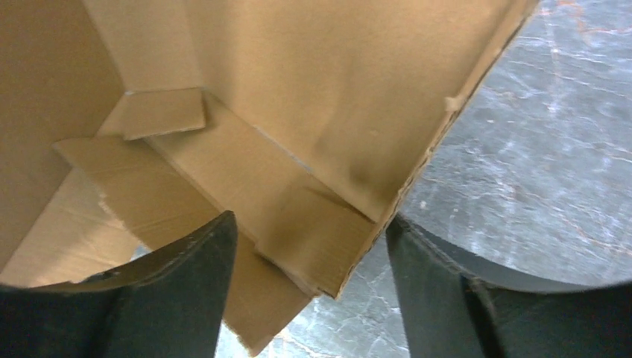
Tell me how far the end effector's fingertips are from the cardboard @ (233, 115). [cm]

12.4

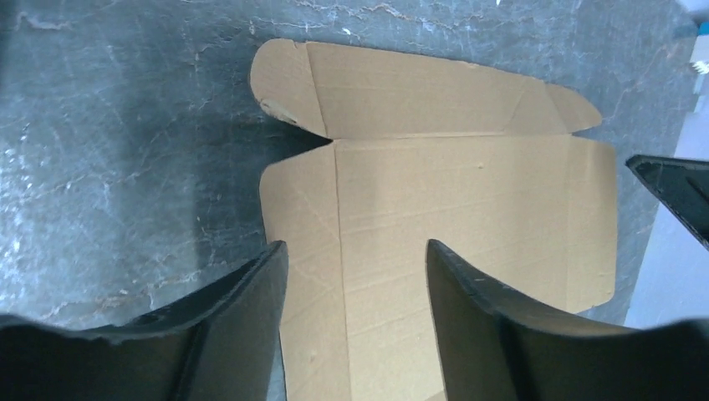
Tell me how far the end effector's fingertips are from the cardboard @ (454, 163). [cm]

13.2

